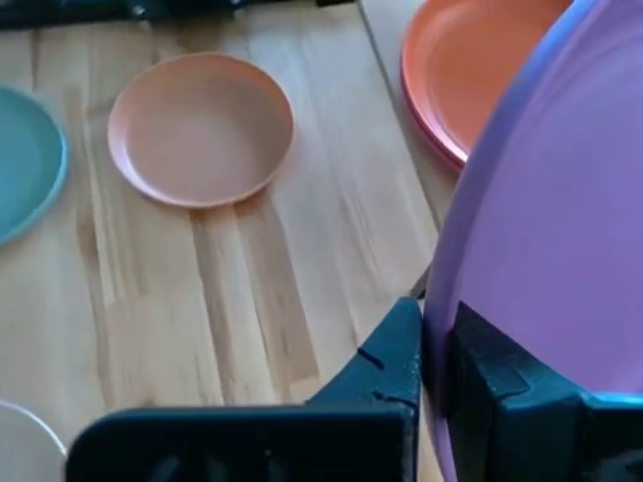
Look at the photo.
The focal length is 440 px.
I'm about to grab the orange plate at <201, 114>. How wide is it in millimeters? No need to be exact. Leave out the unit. 191
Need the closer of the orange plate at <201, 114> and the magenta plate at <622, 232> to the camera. magenta plate
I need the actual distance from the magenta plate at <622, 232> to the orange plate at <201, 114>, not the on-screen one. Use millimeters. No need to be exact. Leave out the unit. 456
